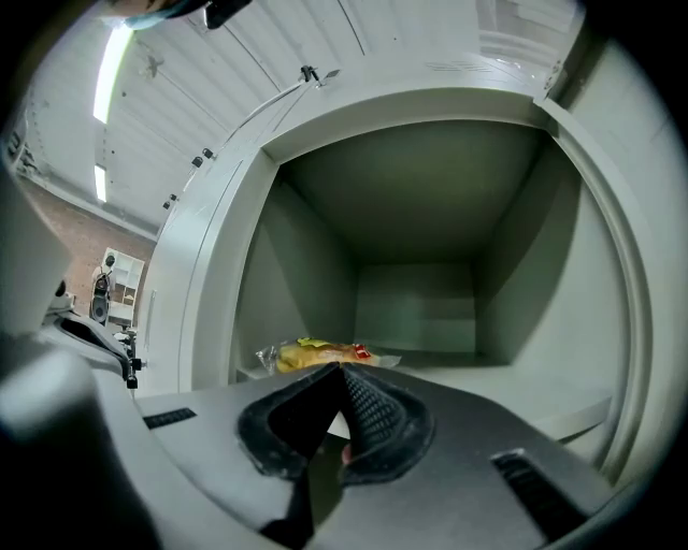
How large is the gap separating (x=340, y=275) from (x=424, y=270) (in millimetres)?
227

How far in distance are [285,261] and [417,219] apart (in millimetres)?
211

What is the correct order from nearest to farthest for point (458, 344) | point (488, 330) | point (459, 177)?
1. point (459, 177)
2. point (488, 330)
3. point (458, 344)

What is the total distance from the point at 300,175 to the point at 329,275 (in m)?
0.182

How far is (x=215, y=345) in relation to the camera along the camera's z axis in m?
0.088

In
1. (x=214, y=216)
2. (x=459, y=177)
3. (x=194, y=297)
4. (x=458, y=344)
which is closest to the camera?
(x=194, y=297)

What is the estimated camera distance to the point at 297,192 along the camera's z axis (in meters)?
0.212

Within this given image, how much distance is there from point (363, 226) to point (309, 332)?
20.3 centimetres

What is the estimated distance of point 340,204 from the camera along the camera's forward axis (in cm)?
22.9

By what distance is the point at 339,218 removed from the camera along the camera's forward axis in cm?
26.6

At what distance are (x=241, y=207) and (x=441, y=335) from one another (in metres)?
0.444

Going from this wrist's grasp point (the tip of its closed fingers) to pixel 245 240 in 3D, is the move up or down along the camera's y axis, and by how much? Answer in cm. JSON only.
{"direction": "up", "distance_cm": 8.2}

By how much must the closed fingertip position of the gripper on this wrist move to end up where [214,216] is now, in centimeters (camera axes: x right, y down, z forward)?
(-10.4, -10.6, 0.6)

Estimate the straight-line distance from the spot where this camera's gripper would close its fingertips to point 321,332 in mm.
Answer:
184

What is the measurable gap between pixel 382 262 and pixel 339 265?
142mm

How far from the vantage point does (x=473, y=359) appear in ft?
0.813

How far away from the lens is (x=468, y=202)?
0.183m

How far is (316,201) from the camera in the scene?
0.224 meters

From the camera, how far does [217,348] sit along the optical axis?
89mm

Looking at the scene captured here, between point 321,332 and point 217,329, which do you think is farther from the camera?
point 321,332

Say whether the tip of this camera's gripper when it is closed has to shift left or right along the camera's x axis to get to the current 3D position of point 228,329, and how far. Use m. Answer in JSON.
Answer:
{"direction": "left", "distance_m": 0.074}

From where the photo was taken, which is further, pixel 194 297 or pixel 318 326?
pixel 318 326

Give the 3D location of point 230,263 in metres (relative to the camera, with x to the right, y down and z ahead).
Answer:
(-0.082, -0.010, 0.103)

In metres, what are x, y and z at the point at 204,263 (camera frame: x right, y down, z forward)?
(-0.098, -0.010, 0.094)

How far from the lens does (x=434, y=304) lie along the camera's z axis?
375 mm

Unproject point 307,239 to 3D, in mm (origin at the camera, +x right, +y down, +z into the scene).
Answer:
(-56, -60, 244)
